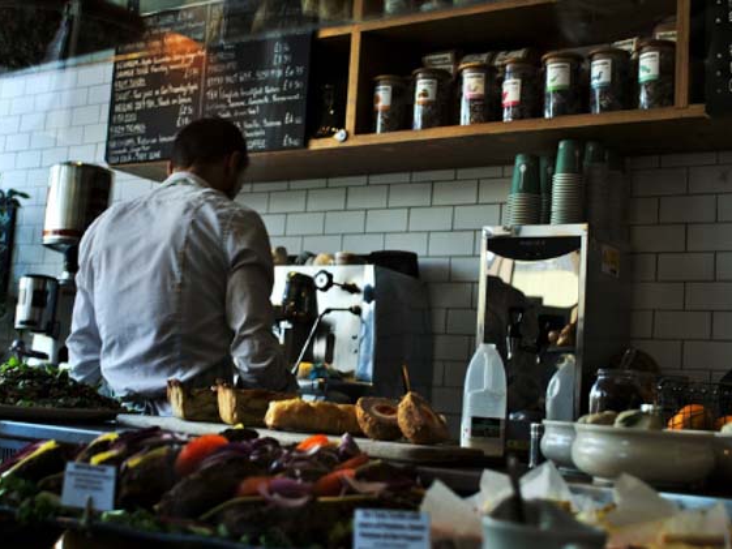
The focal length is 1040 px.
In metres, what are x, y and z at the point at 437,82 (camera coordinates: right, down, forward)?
(0.31, -0.82, 4.46)

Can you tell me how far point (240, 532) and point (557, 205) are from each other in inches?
123

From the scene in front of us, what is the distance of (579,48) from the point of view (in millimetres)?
4567

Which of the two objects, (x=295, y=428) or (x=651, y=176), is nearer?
(x=295, y=428)

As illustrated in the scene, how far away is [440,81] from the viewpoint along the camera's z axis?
14.6 ft

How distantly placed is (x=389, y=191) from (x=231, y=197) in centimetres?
187

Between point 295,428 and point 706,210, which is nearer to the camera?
point 295,428

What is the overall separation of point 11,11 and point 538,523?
1.59m

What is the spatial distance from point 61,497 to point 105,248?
1757mm

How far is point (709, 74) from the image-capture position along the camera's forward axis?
3775 millimetres

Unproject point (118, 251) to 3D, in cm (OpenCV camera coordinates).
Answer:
(-71, -7, 296)

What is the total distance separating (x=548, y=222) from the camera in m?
4.20

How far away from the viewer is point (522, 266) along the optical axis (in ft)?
13.2

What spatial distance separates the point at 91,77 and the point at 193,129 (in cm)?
346

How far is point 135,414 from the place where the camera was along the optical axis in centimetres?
255

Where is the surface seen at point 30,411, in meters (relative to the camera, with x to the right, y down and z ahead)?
(-0.73, 0.30, 2.27)

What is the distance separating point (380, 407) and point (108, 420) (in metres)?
0.74

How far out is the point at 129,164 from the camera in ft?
17.4

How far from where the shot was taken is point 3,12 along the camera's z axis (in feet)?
6.75

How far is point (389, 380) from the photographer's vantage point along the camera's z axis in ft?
14.6

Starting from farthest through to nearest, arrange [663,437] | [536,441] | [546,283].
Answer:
[546,283] → [536,441] → [663,437]

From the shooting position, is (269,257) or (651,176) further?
(651,176)

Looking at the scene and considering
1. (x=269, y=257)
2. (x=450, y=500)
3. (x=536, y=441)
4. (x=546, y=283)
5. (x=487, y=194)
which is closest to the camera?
(x=450, y=500)
